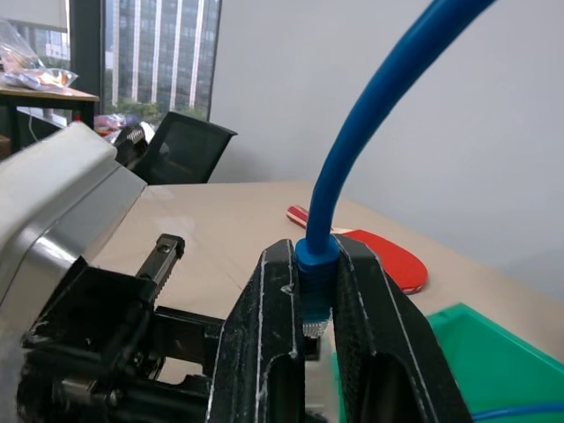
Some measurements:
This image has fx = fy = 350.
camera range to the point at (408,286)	44.6 cm
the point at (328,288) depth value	8.5 cm
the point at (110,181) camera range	10.7 cm
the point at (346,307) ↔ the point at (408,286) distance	41.4 cm
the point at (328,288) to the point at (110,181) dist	7.3 cm
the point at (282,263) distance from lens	7.9 cm
